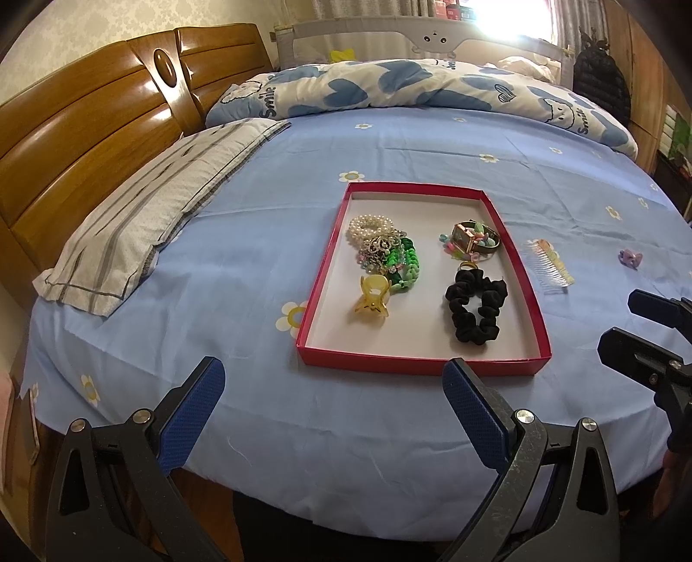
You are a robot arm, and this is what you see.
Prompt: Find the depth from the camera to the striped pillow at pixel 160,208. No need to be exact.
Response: Close to 16 in.

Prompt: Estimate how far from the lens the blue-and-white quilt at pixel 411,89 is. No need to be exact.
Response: Its depth is about 28 in.

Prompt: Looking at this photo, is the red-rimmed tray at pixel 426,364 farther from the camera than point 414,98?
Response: No.

